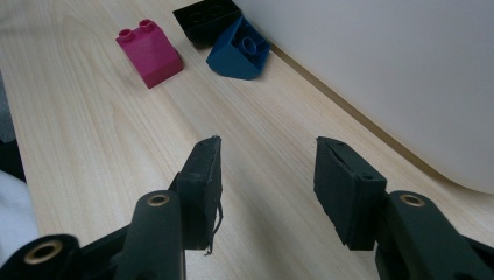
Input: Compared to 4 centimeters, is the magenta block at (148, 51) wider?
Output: no
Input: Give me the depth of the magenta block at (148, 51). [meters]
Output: About 0.183 meters from the camera.
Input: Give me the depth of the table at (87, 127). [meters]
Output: 0.179 meters from the camera.
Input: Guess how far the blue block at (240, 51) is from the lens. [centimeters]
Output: About 18.0 centimeters from the camera.
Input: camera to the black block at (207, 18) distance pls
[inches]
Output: 7.9 inches, roughly.
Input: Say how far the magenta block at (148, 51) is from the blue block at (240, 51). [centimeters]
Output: About 6.7 centimeters.
